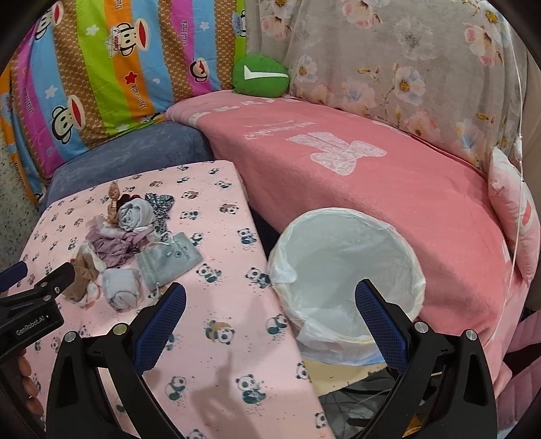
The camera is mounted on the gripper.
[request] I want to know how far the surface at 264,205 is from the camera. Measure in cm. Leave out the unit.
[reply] 58.7
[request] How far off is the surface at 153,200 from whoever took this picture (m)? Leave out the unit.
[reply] 0.344
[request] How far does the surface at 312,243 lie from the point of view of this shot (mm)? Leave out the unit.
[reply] 400
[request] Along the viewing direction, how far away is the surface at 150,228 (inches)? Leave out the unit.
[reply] 11.0
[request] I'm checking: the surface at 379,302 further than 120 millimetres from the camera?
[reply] No
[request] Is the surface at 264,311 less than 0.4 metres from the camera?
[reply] Yes
